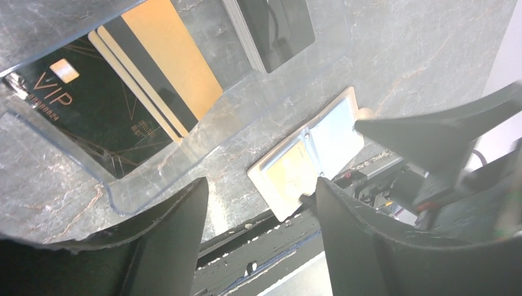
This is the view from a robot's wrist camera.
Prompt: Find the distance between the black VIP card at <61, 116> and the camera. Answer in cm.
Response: 15.3 centimeters

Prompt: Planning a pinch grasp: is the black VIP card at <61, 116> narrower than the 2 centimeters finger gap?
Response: no

